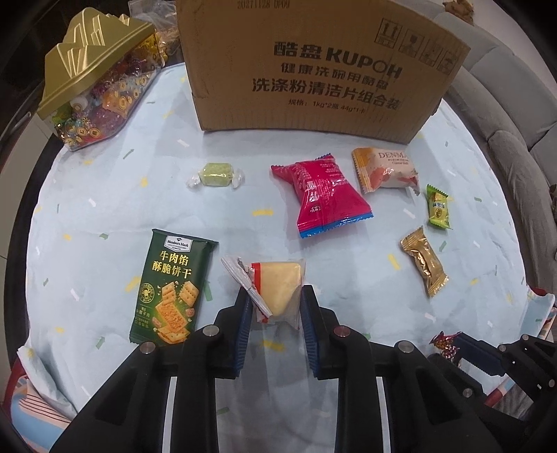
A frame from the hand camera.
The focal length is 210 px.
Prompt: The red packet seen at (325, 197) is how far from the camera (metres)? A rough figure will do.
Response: Somewhere near 0.14 m.

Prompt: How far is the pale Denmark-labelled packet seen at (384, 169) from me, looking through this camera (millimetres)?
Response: Looks like 154 mm.

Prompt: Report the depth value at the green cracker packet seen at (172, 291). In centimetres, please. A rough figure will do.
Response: Looks like 13 cm.

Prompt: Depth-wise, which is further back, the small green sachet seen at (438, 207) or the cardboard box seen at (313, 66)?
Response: The small green sachet.

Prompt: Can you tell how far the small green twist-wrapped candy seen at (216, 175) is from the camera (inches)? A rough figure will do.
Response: 6 in.

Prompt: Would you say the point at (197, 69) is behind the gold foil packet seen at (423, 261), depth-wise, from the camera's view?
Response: No

